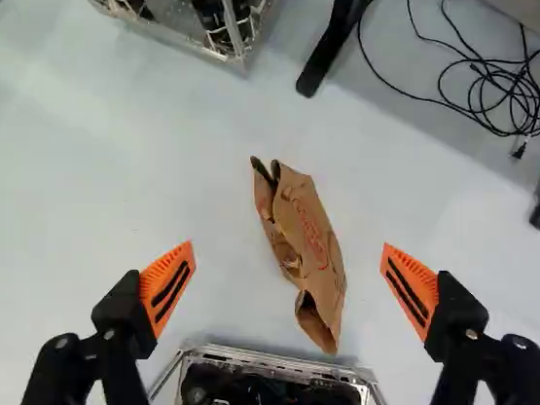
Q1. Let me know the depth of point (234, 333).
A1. 739 millimeters.

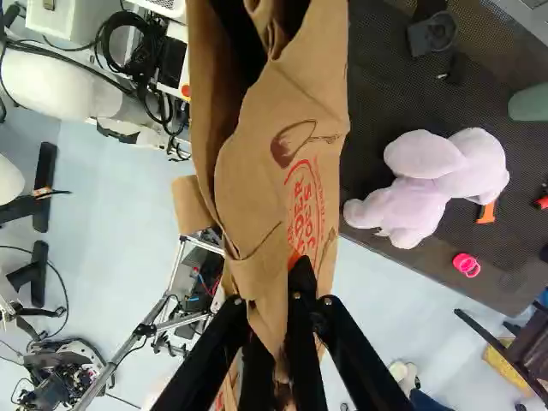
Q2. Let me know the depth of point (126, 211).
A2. 1263 millimeters.

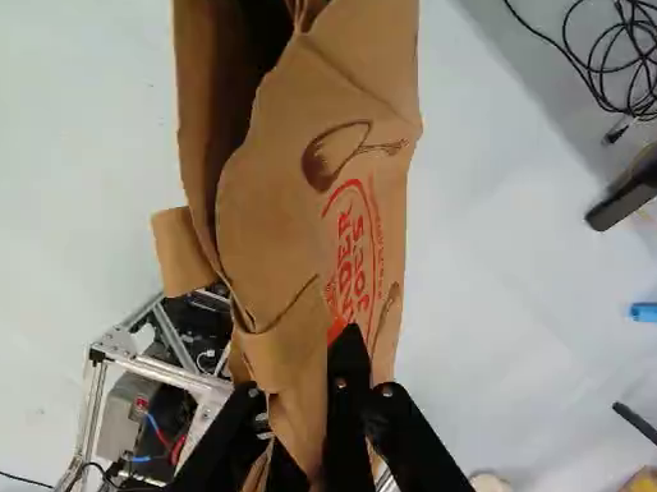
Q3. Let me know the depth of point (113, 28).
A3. 798 millimeters.

